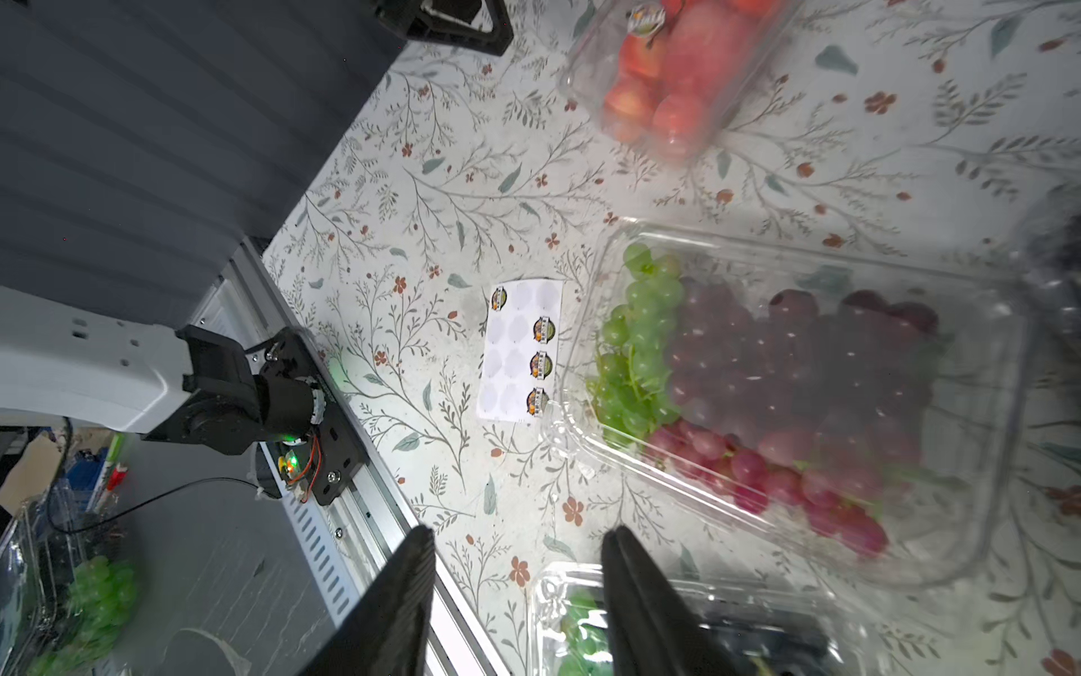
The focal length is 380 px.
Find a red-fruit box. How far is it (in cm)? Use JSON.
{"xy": [801, 386], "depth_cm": 20.1}
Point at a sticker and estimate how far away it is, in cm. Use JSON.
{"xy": [542, 327], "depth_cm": 33.2}
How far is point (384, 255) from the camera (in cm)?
43.8
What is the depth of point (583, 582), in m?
0.270
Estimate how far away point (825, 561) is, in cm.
22.7
